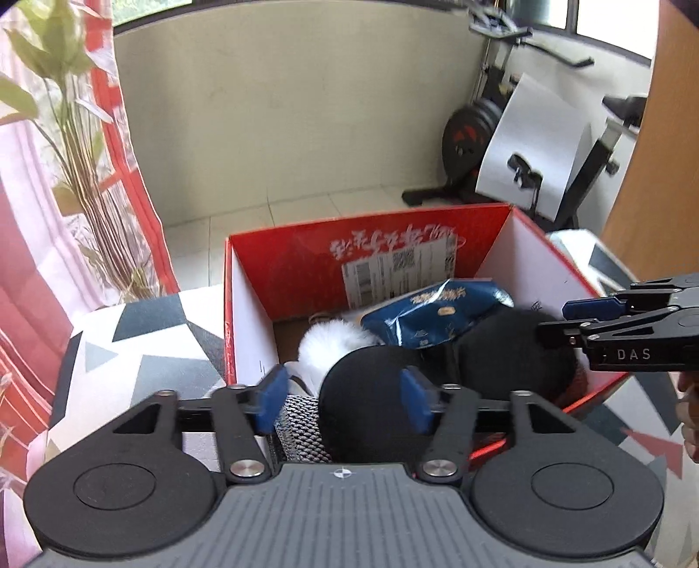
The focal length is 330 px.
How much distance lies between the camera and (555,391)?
0.20 metres

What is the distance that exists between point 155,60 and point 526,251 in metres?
1.44

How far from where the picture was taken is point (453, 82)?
134.7cm

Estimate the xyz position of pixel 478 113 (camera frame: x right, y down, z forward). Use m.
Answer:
(0.584, -0.789, 1.174)

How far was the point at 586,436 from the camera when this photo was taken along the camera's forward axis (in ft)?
0.19

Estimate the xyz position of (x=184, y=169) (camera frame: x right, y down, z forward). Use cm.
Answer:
(-72.7, -57.2, 128.6)

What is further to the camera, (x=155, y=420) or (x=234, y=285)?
(x=234, y=285)

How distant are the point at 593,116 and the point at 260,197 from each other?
5.135 ft

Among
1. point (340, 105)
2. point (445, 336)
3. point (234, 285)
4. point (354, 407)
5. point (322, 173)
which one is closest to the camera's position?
point (354, 407)

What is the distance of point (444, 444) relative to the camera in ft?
0.22

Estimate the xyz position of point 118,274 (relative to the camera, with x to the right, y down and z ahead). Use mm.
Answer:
(-411, -38, 494)

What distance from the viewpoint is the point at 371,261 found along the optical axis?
32.7cm

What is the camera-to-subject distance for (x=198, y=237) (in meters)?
1.38

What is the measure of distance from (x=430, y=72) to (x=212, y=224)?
1297mm

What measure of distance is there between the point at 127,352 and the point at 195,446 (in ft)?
0.52

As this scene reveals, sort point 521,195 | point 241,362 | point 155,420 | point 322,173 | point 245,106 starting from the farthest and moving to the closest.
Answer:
point 322,173
point 245,106
point 521,195
point 241,362
point 155,420

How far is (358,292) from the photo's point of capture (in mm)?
350

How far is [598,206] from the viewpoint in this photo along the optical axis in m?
0.94

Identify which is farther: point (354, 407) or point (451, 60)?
point (451, 60)

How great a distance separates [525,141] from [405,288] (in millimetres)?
1036

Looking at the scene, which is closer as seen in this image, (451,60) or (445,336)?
(445,336)

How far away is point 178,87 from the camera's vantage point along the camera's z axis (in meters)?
1.02

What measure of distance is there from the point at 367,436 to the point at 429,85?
167.1cm
